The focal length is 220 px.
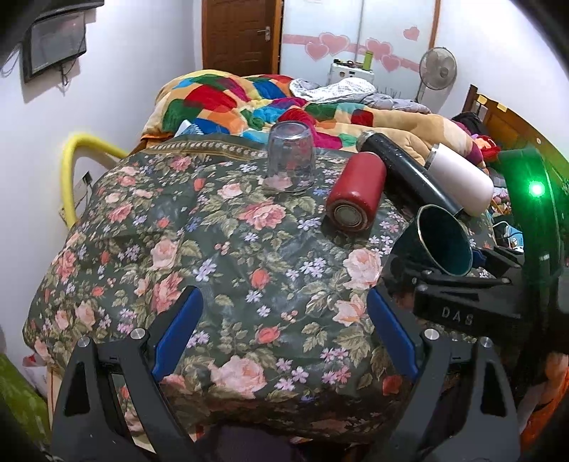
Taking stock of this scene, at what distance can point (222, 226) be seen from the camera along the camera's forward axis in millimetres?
263

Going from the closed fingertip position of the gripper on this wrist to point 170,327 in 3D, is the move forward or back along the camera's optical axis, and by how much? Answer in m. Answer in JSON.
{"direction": "back", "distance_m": 0.058}

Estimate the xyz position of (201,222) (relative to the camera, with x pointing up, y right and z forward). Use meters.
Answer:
(0.009, -0.106, 0.264)

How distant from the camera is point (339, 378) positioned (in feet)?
0.52

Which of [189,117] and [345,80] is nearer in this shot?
[189,117]

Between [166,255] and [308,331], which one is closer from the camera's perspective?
[308,331]

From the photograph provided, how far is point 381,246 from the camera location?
24.9 centimetres

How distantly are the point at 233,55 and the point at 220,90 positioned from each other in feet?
6.81

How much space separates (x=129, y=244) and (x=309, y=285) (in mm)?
263

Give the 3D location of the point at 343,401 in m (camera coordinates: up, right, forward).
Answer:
(-0.160, 0.054, 0.151)

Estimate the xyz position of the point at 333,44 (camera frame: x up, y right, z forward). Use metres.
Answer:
(1.682, 0.441, 1.427)

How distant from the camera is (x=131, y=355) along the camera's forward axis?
0.05 meters

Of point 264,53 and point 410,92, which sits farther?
point 264,53

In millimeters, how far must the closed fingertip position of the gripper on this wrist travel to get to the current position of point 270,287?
88

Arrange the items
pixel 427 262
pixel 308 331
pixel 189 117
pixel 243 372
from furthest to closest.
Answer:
pixel 189 117 > pixel 308 331 > pixel 243 372 > pixel 427 262

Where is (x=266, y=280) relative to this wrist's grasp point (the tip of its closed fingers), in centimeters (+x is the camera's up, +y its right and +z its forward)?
(-1.8, -1.9, 8.9)

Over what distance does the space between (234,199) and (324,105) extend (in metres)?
0.65

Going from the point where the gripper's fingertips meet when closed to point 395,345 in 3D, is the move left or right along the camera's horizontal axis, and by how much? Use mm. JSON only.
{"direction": "right", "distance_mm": 46}

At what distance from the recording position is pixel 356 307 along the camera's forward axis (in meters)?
0.20

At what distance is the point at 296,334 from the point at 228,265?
101mm

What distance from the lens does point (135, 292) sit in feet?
0.80

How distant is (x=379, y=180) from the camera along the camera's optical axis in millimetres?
254

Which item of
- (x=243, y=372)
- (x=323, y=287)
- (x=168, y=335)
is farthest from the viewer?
(x=323, y=287)

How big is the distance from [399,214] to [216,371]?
0.30m

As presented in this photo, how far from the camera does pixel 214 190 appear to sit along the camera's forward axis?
304mm

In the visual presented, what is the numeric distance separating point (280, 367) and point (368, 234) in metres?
0.18

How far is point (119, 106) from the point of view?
96.4 centimetres
